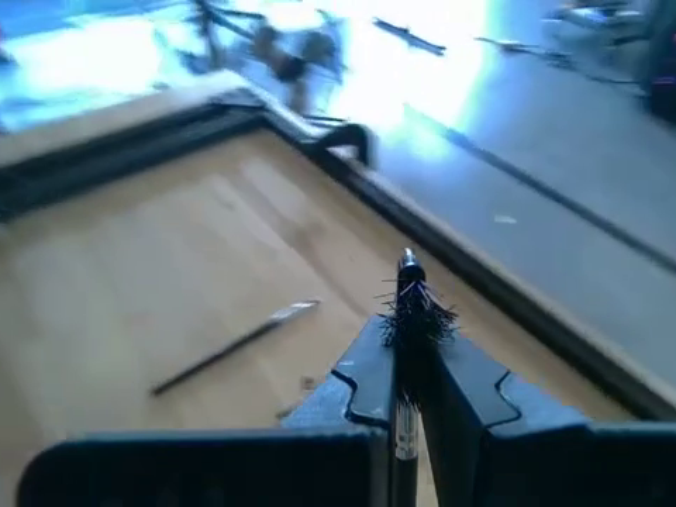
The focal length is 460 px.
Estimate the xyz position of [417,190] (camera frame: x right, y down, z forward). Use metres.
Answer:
(0.351, -0.274, 1.988)

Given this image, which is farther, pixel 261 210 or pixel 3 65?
pixel 3 65

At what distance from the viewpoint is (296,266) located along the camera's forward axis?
0.429 m

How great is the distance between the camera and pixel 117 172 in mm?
524

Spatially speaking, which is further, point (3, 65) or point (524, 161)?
point (3, 65)

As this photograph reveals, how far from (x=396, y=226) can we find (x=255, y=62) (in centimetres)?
174.8

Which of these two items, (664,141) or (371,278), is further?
(664,141)

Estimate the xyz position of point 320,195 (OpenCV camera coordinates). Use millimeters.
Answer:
(-18, -64, 505)

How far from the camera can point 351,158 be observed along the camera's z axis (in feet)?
1.735

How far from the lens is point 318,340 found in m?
0.371

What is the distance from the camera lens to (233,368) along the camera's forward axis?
35.4 cm

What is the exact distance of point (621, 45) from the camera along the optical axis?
2.997 metres

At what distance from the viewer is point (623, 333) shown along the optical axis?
1.443m

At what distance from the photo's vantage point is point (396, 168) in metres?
2.110

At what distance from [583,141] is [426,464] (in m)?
2.411

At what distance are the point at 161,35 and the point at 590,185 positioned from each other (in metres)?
2.633

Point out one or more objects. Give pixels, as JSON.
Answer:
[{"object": "thin makeup brush", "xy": [403, 304]}]

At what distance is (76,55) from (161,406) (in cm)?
307.1
